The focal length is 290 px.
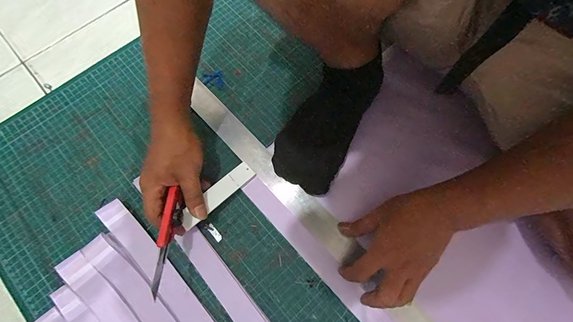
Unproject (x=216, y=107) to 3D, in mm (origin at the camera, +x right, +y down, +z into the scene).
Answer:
(-108, -83, 442)

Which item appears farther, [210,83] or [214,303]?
[210,83]

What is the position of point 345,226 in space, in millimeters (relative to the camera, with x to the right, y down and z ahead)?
(79, 87, 380)

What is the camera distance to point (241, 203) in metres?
0.40

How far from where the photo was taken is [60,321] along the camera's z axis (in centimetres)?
33.4

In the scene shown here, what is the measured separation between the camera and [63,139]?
421mm

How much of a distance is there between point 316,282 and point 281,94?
10.95 inches

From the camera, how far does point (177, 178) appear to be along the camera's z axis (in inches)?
13.41

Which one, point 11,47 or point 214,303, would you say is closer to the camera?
point 214,303

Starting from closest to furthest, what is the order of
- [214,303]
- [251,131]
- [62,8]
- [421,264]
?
[421,264], [214,303], [251,131], [62,8]

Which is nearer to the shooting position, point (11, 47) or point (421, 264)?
point (421, 264)

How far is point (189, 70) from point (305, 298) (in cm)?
31.6

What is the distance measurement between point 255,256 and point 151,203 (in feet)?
0.49

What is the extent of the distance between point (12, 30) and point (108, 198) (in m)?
0.34

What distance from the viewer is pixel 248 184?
1.323ft

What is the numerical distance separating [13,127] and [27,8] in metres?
0.22

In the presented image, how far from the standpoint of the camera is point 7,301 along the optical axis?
1.171 feet

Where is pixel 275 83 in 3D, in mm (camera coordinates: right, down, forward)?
(-17, -125, 458)

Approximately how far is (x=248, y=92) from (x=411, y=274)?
1.103ft

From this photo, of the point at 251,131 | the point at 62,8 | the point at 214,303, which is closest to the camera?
the point at 214,303

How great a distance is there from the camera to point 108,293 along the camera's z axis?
0.35m

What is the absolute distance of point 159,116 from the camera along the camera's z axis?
0.32 metres

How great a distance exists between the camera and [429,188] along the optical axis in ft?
1.03
